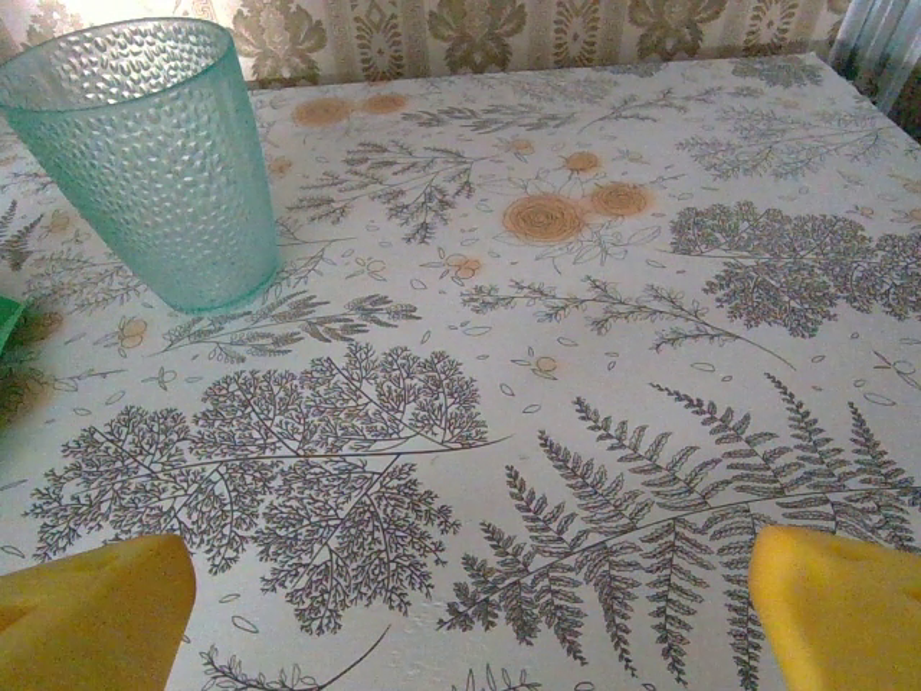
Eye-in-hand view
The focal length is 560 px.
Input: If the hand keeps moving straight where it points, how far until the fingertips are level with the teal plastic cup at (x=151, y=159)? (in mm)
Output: 121 mm.
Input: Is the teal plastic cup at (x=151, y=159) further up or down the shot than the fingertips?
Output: Up.
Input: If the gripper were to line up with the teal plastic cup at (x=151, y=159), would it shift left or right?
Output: Left.
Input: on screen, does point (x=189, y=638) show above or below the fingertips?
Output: Below.
